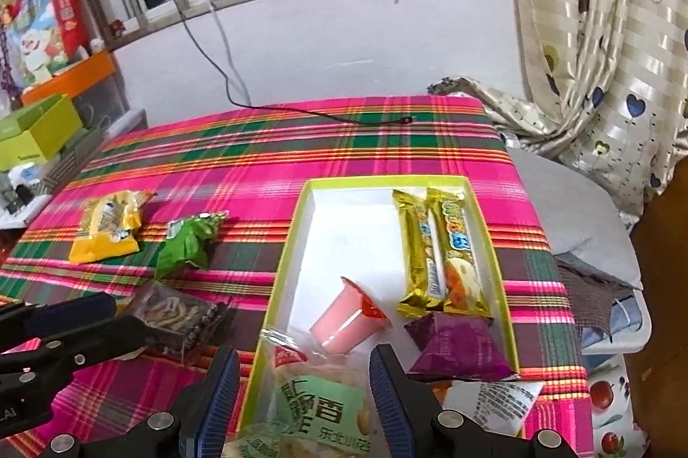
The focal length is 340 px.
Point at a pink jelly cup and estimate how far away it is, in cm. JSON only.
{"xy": [344, 326], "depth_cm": 20.7}
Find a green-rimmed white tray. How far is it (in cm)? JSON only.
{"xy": [321, 231], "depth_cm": 31.2}
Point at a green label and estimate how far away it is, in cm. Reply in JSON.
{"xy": [321, 421], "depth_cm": 14.7}
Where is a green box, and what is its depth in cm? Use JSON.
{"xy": [30, 130], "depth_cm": 50.8}
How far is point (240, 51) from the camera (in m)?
0.695
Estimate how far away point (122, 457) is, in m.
0.061
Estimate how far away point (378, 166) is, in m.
0.377
